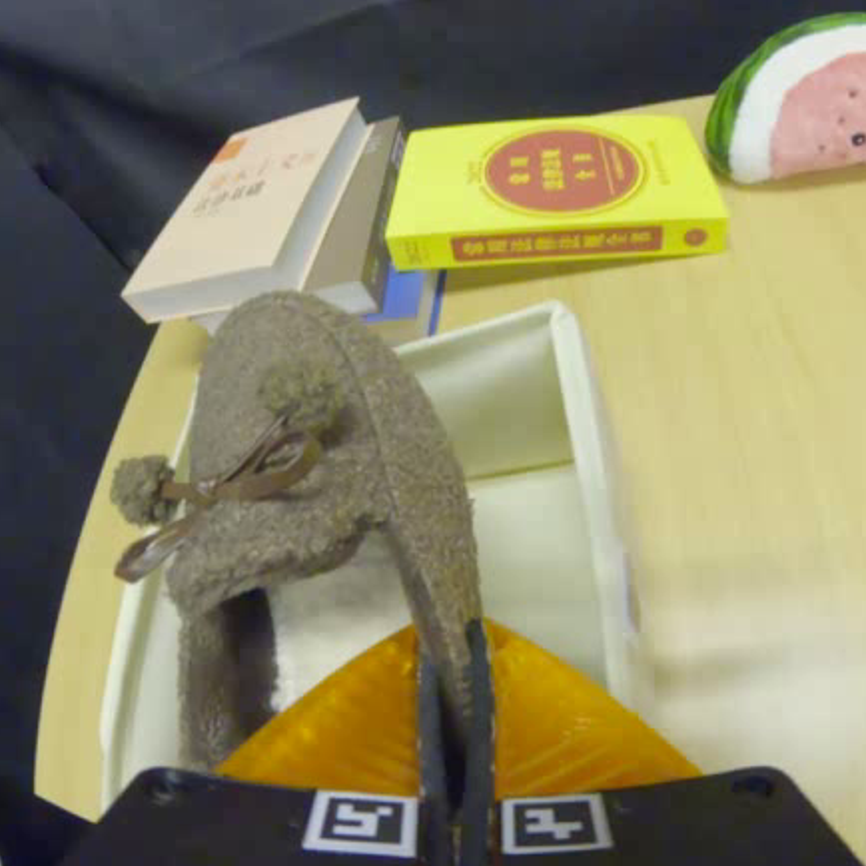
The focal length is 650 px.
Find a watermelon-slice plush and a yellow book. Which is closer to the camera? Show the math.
Watermelon-slice plush: pixel (857, 92), depth ≈ 43.7 cm
Yellow book: pixel (583, 186), depth ≈ 49.9 cm
Depths: 43.7 < 49.9
Answer: watermelon-slice plush
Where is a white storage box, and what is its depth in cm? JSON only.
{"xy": [503, 372], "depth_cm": 28.3}
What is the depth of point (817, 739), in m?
0.22
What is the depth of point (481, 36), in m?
0.71
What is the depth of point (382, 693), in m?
0.10
